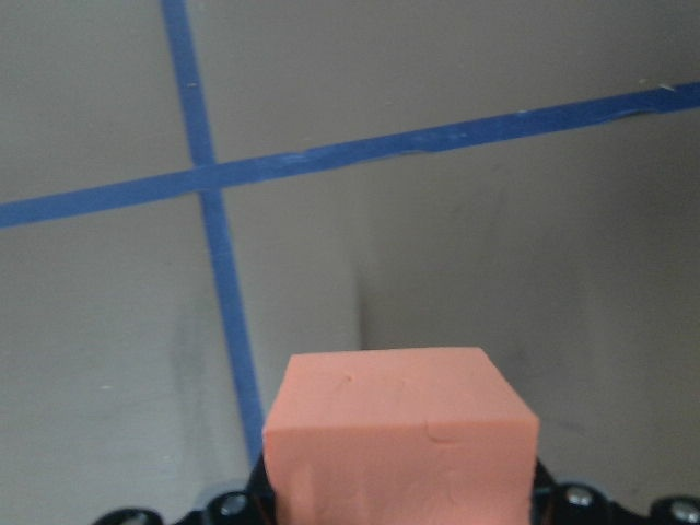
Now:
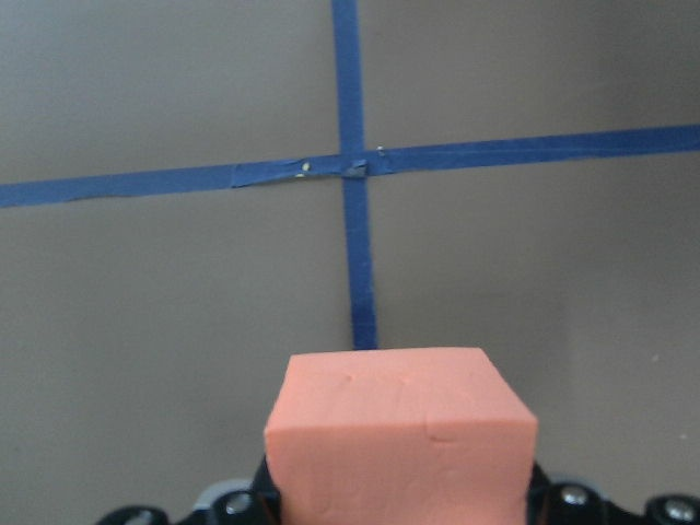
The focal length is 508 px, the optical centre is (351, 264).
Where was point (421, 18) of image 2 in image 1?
out of view
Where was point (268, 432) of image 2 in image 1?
moved
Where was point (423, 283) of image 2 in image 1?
out of view
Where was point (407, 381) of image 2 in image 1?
moved
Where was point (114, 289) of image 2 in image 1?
out of view
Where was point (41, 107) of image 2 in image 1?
out of view
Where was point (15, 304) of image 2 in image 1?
out of view
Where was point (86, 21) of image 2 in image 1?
out of view
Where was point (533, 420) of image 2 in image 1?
moved
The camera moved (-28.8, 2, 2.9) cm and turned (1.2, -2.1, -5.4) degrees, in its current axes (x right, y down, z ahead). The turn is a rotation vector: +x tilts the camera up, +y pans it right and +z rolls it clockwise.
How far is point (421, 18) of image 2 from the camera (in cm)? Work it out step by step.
Match in image 1: out of view, so can't triangulate
Depth by eye ≈ 19.9 cm
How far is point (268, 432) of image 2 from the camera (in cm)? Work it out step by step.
Match in image 1: it moved, so can't triangulate
Depth by eye ≈ 11.4 cm
